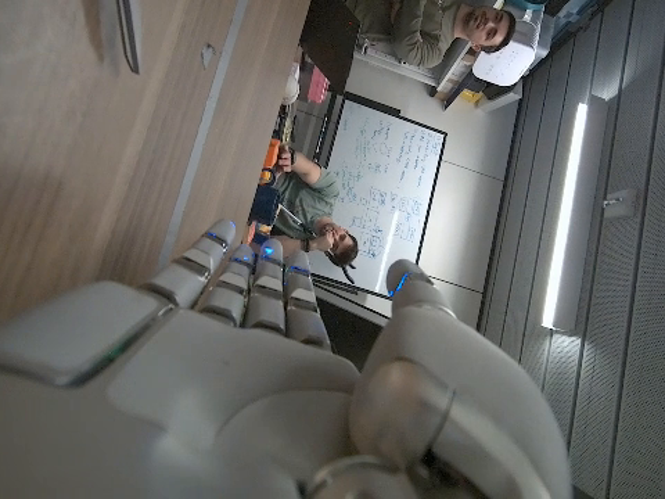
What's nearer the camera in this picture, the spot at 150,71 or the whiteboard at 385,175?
the spot at 150,71
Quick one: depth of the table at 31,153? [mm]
115 mm
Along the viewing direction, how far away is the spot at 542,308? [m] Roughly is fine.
1.70 m
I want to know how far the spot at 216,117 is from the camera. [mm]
284 mm
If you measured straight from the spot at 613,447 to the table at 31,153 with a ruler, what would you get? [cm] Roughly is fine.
196 cm
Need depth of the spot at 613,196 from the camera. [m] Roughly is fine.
1.58 m
